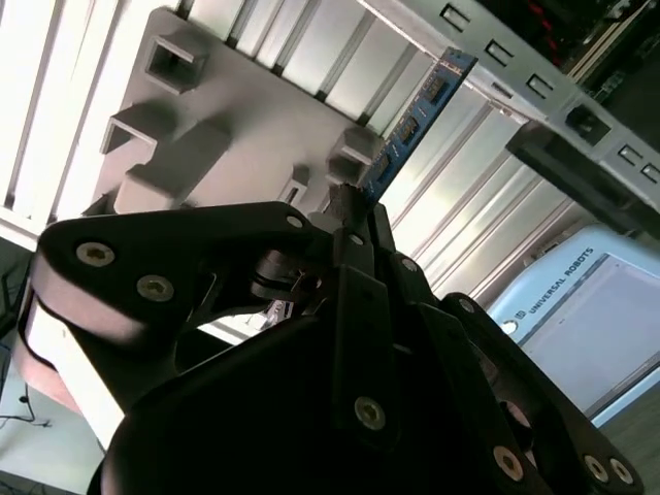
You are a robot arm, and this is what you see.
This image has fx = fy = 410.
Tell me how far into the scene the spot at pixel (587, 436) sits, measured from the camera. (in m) around 0.090 m
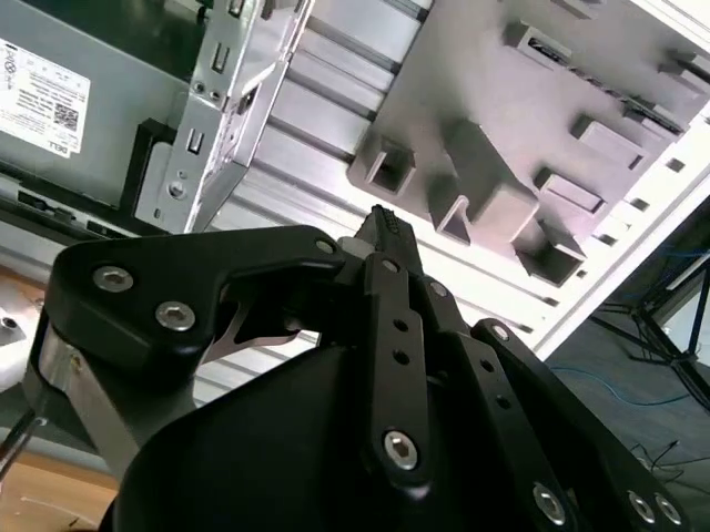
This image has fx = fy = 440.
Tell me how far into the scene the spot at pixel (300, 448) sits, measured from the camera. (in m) around 0.066 m
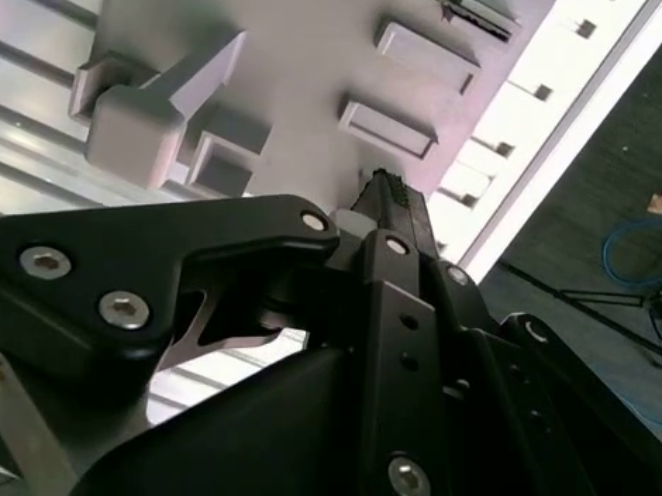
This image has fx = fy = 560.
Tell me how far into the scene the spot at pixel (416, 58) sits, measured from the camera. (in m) around 0.297 m
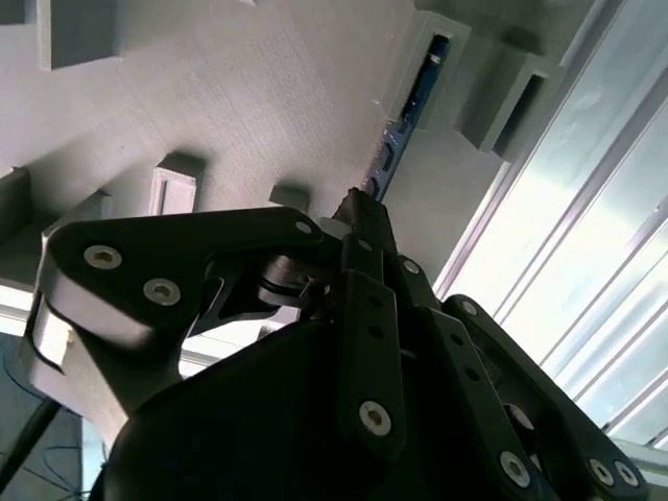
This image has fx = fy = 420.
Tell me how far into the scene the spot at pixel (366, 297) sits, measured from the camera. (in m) around 0.097 m
